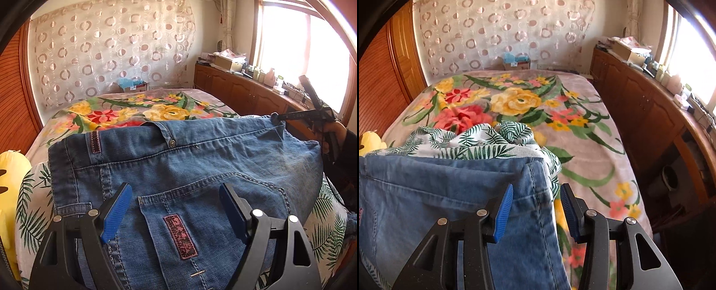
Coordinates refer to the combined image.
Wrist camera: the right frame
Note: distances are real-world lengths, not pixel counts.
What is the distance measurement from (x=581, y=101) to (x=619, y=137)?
292 mm

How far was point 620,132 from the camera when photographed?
1097 millimetres

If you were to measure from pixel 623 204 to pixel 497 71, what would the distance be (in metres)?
1.206

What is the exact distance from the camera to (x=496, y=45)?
121.2 cm

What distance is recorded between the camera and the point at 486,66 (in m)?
1.404

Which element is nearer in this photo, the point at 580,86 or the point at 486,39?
the point at 580,86

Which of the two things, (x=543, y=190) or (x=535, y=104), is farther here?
(x=535, y=104)

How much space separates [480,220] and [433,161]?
0.427 ft

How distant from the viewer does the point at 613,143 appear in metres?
0.529

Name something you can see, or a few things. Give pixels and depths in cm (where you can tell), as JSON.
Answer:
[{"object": "floral bedspread", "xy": [519, 103], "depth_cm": 68.4}, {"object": "leaf-print cloth", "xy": [484, 143]}]

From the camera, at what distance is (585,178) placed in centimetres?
42.0

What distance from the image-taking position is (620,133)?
1092mm

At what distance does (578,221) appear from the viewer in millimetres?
72

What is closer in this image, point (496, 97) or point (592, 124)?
point (592, 124)

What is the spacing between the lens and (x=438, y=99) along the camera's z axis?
0.694 metres

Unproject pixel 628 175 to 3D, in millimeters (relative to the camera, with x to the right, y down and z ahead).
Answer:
(335, 84, 417)

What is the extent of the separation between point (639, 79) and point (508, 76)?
1018 millimetres

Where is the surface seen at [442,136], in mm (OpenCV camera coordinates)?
(-404, -70, 489)
